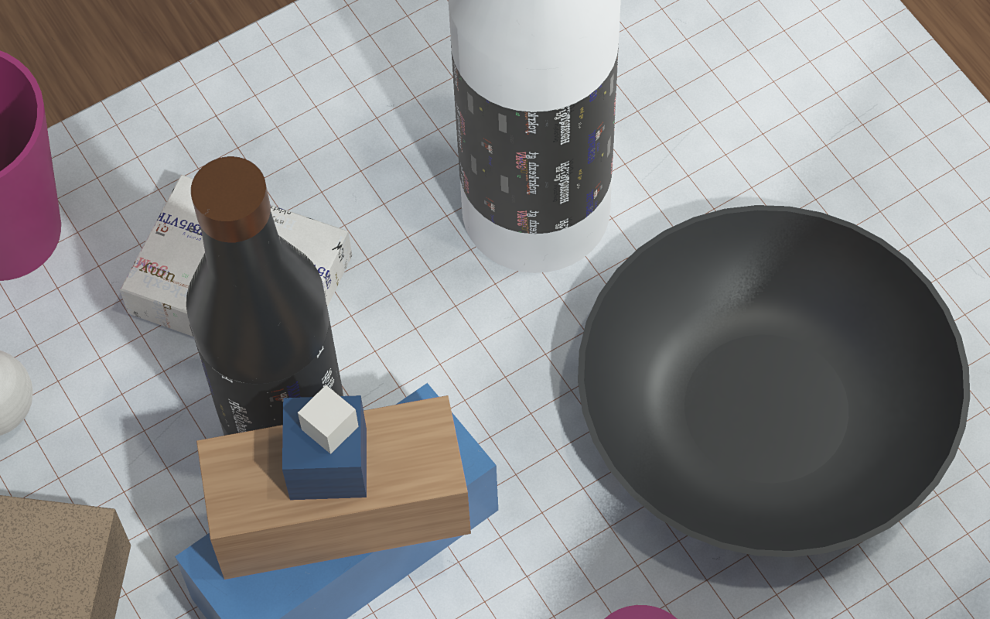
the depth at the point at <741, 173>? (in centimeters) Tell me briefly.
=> I'd say 116.2 cm.
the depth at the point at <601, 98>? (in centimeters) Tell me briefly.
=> I'd say 102.2 cm.
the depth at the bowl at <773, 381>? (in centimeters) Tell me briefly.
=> I'd say 110.2 cm.
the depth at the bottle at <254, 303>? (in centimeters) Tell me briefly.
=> I'd say 94.2 cm.
